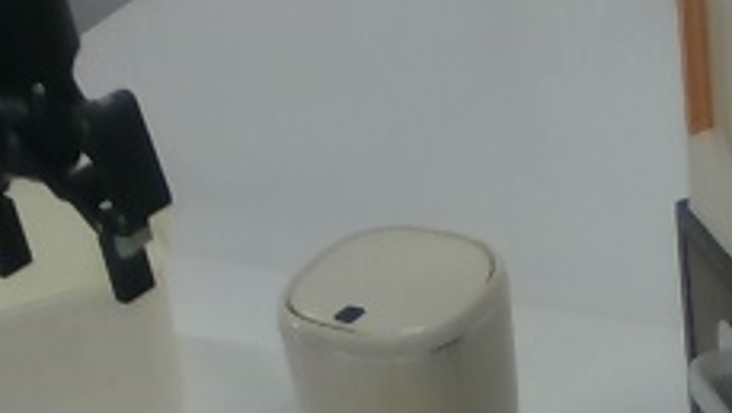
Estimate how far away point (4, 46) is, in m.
0.866
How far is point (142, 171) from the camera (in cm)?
89.7
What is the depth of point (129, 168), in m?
0.884
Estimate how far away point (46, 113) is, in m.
0.887
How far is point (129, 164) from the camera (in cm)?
88.4
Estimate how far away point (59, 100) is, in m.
0.889
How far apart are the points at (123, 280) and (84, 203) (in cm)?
4.2
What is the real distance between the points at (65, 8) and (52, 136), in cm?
5.9
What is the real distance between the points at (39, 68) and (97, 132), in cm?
4.2
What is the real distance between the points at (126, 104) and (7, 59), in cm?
5.6
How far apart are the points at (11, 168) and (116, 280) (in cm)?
7.4
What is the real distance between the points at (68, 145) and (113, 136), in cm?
4.1
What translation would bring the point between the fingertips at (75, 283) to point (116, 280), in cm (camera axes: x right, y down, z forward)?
2.8, 0.1, -4.3
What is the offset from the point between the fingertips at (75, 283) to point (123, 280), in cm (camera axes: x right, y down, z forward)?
3.0, 0.1, -4.1
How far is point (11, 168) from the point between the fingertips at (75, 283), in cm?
6.9
